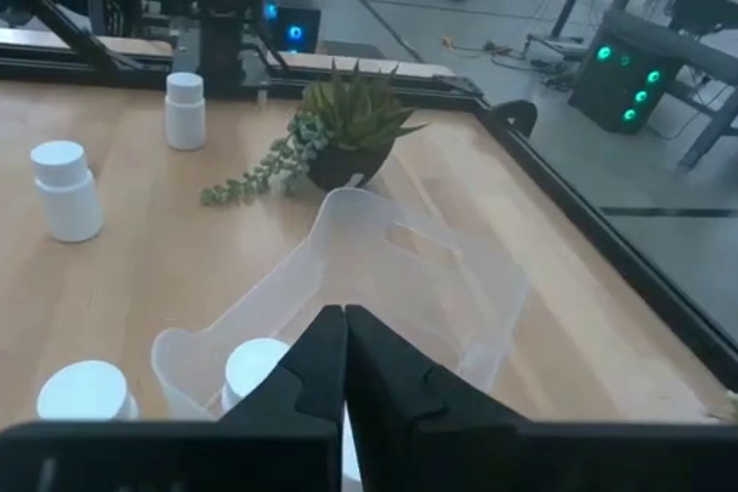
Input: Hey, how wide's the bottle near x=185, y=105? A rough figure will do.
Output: That'd be about 4 cm.
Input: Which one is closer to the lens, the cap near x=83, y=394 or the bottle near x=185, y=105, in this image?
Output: The cap, I think.
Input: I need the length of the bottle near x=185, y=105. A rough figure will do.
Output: Approximately 8 cm.
